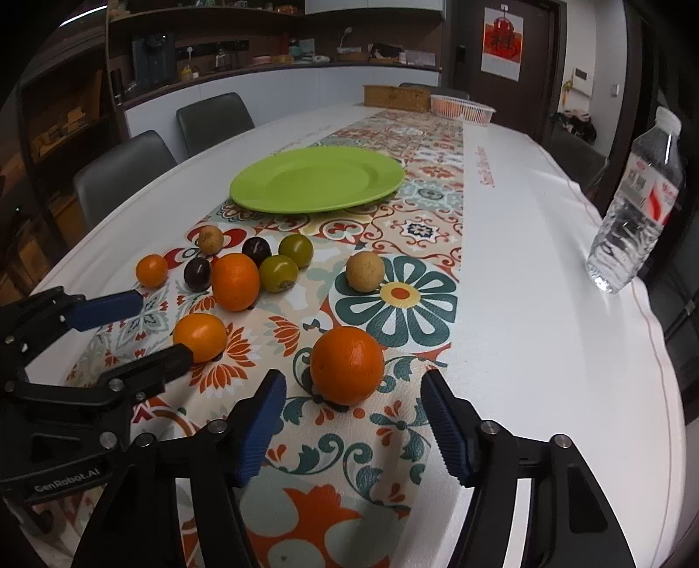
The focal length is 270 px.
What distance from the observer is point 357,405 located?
14.2cm

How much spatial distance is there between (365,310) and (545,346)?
0.139 m

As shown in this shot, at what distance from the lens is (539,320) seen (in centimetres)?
17.9

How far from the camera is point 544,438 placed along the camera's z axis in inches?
4.67

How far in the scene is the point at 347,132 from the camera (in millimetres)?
538

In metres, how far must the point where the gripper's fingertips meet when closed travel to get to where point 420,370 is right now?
0.047

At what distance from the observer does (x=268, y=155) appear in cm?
43.1

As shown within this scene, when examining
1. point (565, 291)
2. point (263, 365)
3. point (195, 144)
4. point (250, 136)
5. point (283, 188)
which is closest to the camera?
point (263, 365)

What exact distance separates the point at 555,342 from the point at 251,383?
21.9 centimetres

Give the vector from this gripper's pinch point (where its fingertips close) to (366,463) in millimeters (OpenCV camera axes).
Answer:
(5, 46, -11)

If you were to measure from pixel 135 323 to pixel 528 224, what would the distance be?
0.435 meters

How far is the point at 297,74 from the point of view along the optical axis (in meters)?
1.283

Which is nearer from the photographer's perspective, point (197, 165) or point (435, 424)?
point (435, 424)

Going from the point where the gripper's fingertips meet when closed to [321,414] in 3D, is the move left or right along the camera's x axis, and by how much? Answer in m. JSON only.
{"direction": "left", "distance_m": 0.019}

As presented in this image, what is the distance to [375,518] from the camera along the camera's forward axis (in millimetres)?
99

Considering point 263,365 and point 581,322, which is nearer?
point 263,365

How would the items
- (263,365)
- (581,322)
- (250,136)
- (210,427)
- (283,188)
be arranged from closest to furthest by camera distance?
(210,427)
(263,365)
(581,322)
(283,188)
(250,136)

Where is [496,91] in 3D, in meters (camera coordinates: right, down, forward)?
(1.190, -1.737, 1.491)

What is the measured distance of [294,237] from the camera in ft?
0.665

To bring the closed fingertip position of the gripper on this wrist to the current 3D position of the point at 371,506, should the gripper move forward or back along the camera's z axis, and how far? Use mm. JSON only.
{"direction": "back", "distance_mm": 26}

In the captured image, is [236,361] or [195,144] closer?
[236,361]

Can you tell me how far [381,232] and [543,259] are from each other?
176 millimetres

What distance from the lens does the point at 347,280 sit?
194 mm

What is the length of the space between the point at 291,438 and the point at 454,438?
0.294 feet

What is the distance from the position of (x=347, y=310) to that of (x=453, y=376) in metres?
0.083

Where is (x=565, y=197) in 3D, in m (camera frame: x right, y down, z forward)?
(0.398, -0.195, 0.364)

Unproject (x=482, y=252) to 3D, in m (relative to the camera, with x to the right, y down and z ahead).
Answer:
(0.122, -0.046, 0.233)
